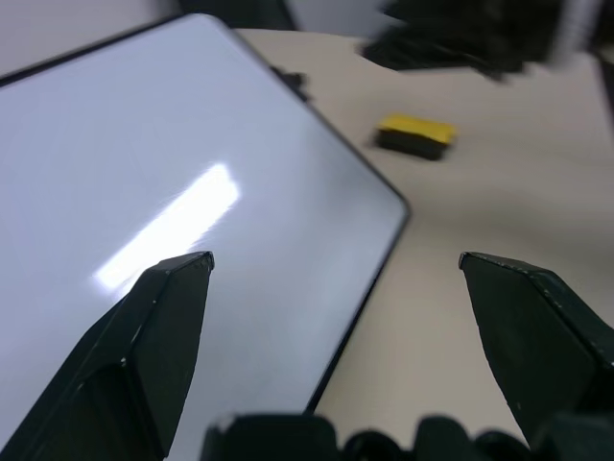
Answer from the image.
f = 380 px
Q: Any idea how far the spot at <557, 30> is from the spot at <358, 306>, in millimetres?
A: About 176 mm
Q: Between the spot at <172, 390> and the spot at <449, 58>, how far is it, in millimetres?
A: About 223 mm
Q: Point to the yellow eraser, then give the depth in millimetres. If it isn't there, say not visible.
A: <414, 135>, 345 mm
